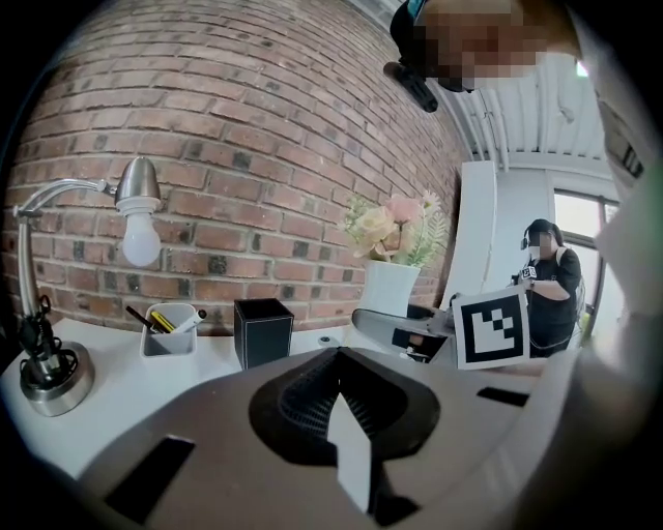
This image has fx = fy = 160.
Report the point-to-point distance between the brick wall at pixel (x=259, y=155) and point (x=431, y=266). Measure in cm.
103.7
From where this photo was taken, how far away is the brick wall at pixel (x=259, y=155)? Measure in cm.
29.2
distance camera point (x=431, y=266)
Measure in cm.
91.0
